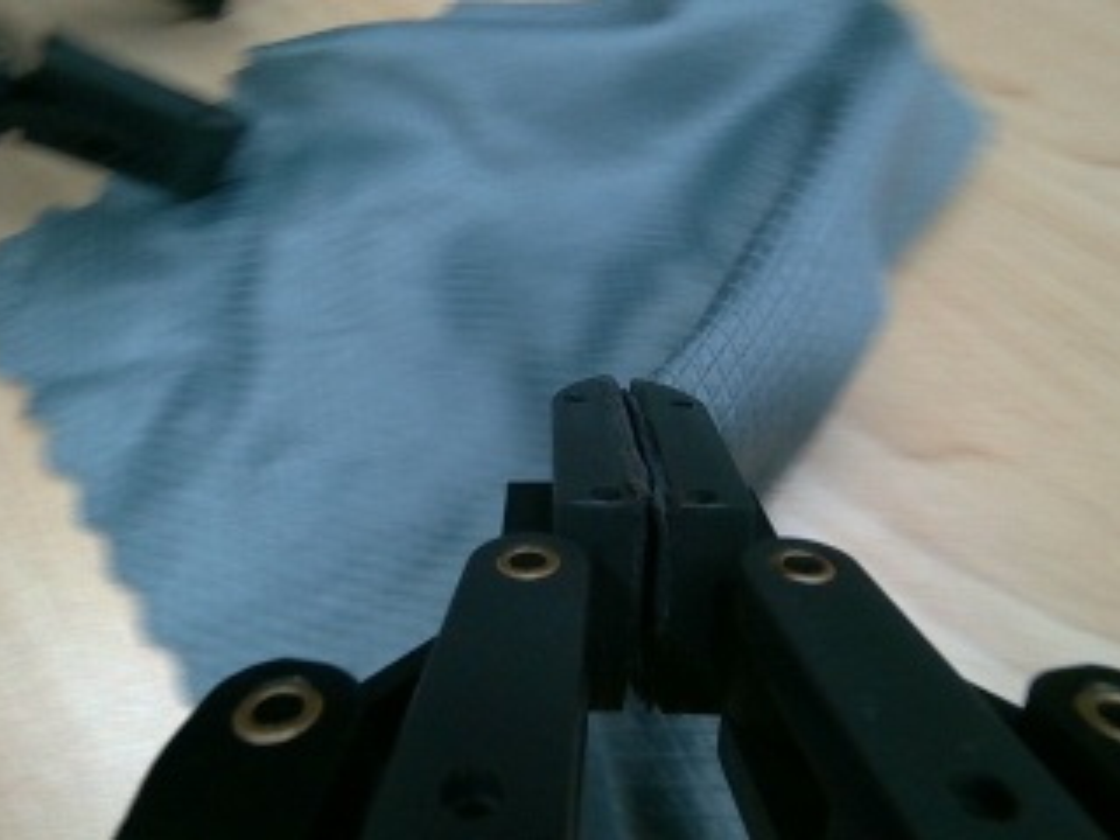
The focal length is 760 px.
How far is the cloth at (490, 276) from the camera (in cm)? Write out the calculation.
True size ≈ 21.1 cm
Edges: (72, 478), (930, 65)
Size in the image = √((930 - 72)² + (478 - 65)²) = 952 px
Depth = focal length × true size / size in the image = 760 × 21.1 / 952 = 16.8 cm
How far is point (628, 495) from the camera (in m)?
0.081
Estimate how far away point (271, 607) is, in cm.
12.2
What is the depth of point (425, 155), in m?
0.176
